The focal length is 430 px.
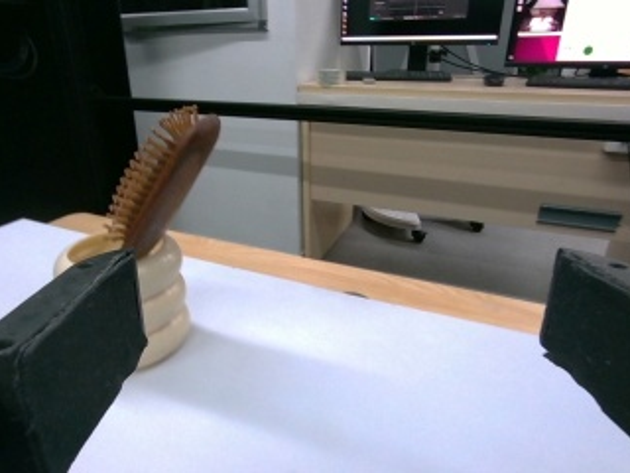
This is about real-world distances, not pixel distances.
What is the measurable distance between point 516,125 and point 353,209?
1.31 meters

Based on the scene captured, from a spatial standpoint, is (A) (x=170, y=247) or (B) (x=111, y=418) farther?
(A) (x=170, y=247)

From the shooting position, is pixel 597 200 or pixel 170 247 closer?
pixel 170 247

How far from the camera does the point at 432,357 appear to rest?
0.38 m

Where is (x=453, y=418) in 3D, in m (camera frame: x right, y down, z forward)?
(0.102, 0.134, 0.317)

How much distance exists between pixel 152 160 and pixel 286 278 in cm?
28.1

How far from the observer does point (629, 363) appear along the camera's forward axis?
0.243ft

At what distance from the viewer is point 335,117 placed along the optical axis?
115.1 centimetres

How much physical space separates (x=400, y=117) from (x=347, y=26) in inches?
32.67

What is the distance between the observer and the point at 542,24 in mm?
1418

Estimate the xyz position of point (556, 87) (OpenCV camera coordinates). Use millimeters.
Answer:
(733, -452, 1315)

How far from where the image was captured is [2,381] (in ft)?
0.18

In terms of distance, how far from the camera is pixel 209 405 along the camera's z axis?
1.075 ft

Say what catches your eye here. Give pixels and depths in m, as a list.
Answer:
- cup (162, 304): 0.351 m
- hairbrush (166, 178): 0.287 m

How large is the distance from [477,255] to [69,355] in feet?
6.58

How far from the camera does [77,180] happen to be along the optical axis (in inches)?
62.55

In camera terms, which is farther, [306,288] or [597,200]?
[597,200]

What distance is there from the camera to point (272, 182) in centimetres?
163.9
